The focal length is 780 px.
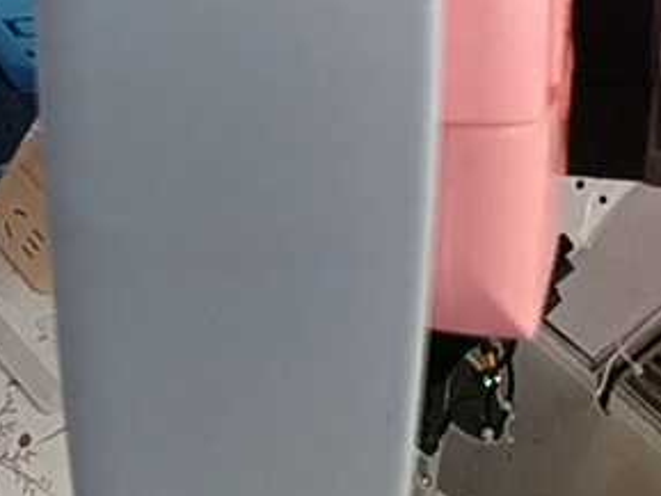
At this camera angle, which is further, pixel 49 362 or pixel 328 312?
pixel 49 362

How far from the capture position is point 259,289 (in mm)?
54

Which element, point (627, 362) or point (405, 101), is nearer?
point (405, 101)

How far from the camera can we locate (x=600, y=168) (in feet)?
0.546

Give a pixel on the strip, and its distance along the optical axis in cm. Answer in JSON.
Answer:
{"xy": [241, 200], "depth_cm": 5.2}

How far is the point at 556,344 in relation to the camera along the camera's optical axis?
79.8 cm

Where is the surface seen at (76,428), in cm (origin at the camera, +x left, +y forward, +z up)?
(1.9, 5.8, -1.4)

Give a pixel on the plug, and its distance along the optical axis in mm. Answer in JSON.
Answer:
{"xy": [504, 42], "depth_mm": 89}

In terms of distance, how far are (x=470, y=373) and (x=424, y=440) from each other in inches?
4.79

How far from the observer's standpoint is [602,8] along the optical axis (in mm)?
154

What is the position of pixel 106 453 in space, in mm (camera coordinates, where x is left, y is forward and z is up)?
(17, 57, -16)

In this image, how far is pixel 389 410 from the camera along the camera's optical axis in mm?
59

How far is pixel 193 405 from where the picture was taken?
0.057 metres

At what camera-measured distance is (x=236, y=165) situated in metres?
0.051

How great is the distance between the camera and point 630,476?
2.303ft

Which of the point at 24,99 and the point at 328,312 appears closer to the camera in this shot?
the point at 328,312

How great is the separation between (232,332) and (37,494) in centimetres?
30.7

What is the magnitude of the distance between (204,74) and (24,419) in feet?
1.092
